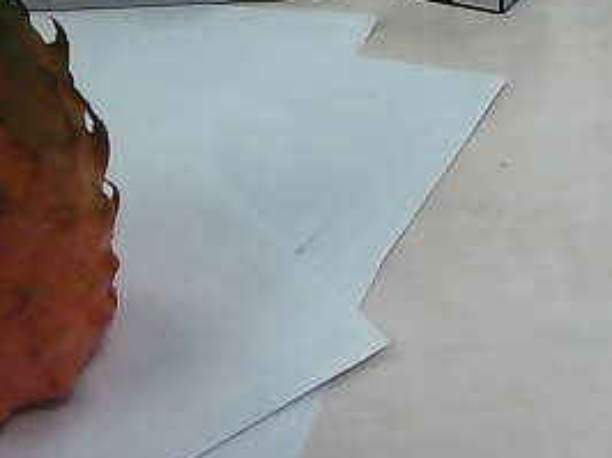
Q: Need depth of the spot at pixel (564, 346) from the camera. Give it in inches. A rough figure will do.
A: 12in
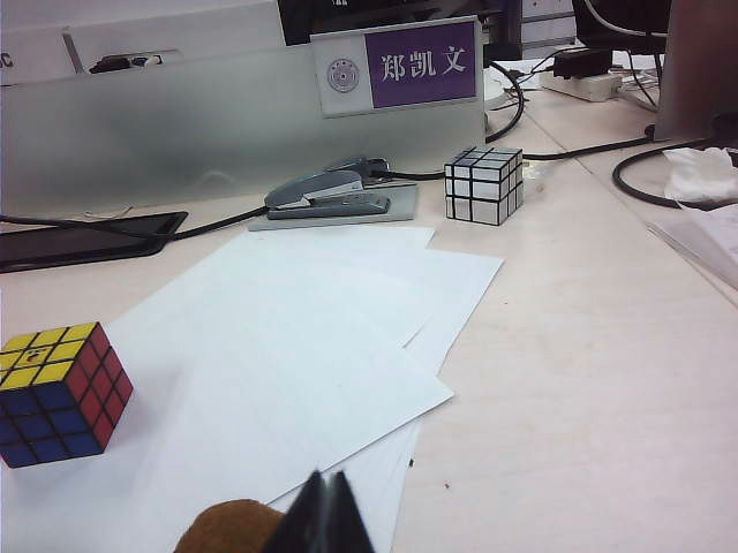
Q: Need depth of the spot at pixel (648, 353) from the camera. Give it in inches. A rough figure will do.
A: 13in
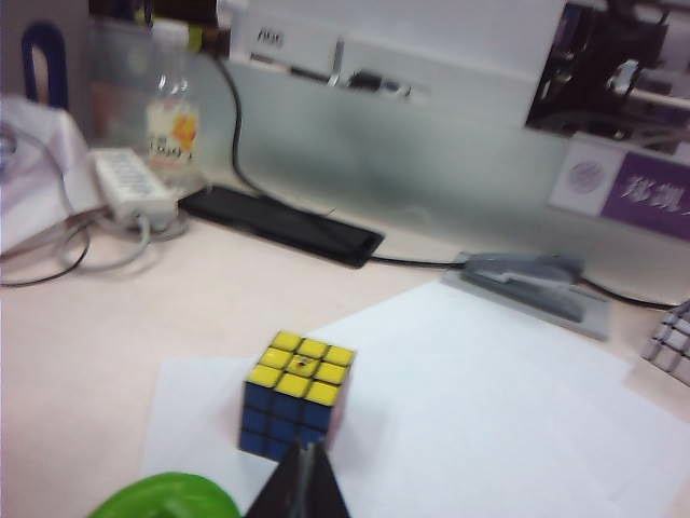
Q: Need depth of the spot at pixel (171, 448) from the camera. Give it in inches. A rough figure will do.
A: 12in
